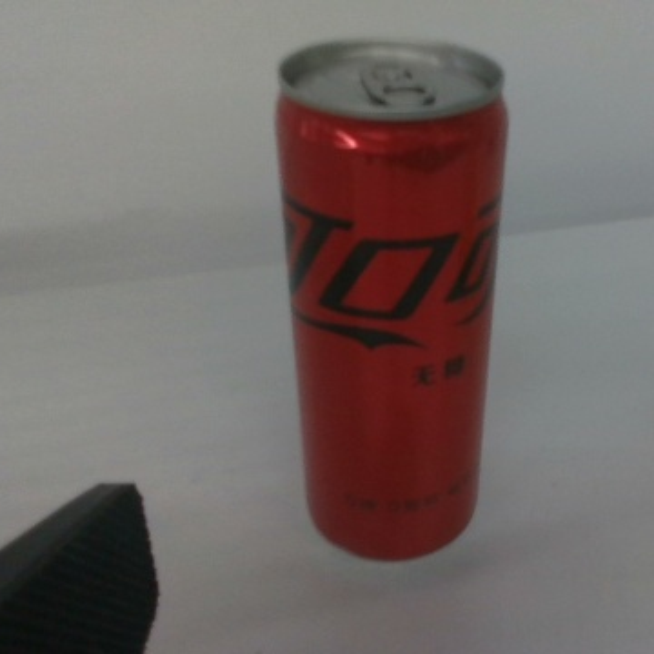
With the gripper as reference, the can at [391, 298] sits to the left.
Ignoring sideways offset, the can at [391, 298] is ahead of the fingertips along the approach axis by 0.089m.
